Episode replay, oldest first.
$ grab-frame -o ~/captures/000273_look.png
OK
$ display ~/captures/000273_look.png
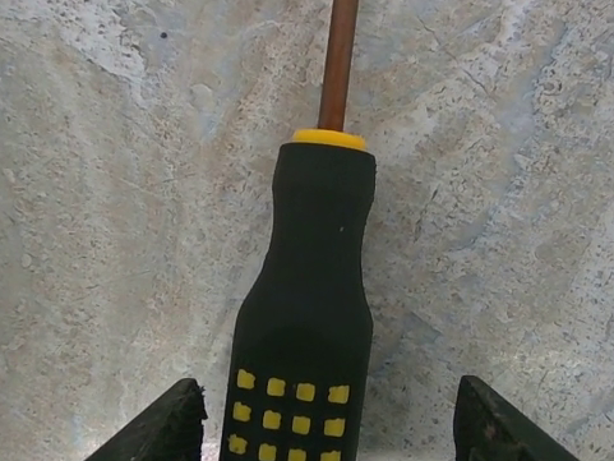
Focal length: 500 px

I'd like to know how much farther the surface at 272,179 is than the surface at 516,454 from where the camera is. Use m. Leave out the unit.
0.030
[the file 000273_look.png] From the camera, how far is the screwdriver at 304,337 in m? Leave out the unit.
0.084
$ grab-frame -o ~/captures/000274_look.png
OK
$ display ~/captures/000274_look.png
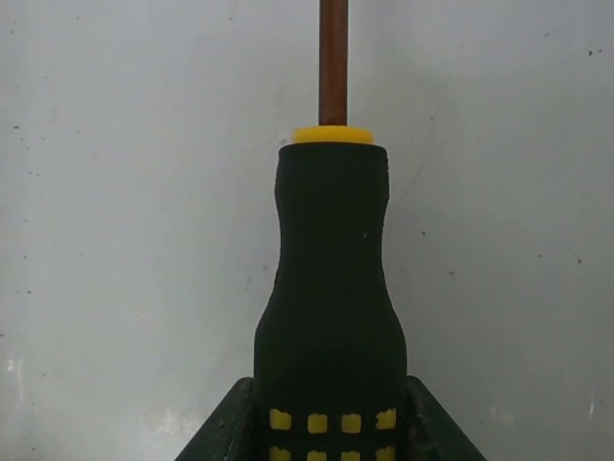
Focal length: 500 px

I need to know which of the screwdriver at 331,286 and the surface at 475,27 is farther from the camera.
surface at 475,27
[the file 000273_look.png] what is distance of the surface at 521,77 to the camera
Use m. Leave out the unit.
0.098
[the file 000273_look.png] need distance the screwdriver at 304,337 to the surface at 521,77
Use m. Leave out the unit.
0.067
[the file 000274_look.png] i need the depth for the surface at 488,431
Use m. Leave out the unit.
0.102
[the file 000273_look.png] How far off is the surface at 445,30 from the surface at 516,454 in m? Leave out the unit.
0.078
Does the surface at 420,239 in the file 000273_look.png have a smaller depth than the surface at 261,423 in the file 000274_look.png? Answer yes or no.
no
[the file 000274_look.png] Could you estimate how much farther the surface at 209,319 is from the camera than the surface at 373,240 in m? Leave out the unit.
0.034
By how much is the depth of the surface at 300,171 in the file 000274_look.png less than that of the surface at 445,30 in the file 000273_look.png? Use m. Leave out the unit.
0.022
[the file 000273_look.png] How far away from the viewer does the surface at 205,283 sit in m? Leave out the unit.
0.109
